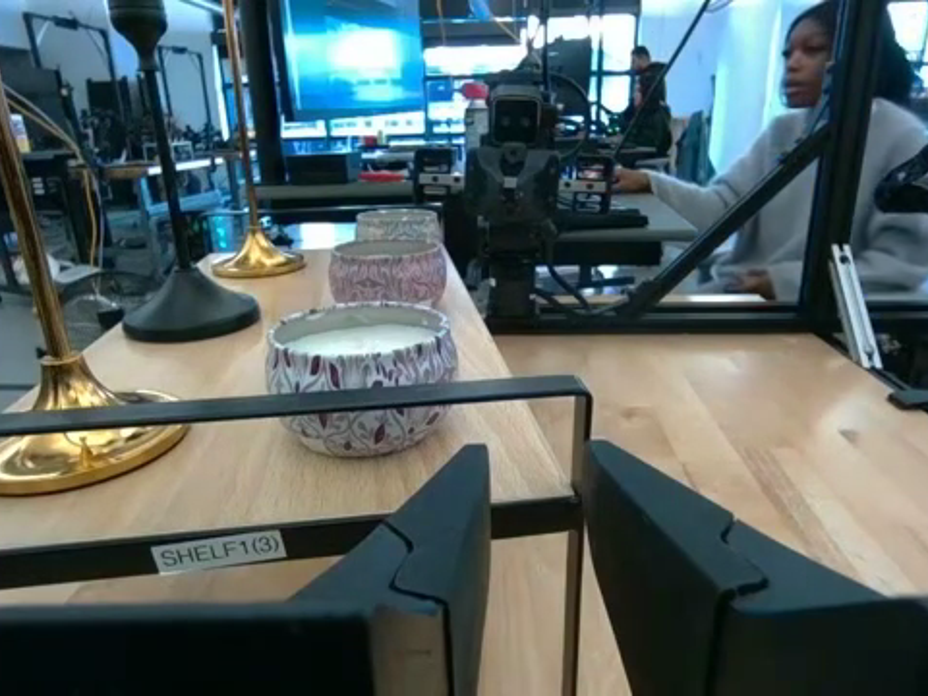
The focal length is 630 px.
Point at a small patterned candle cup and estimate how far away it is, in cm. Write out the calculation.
Location: (381, 271)
Edges: (329, 271), (445, 271)
Size in the image = 445 - 329 = 116 px
Real size ≈ 6.0 cm
Depth = focal length * real size / size in the image = 630 * 6.0 / 116 = 32.6 cm
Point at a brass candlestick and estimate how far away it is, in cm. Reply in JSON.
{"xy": [26, 464], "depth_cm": 17.9}
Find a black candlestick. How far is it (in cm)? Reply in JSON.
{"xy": [192, 310], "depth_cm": 31.2}
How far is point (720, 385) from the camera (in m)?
0.61
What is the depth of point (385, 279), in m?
0.31
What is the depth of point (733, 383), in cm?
60.5
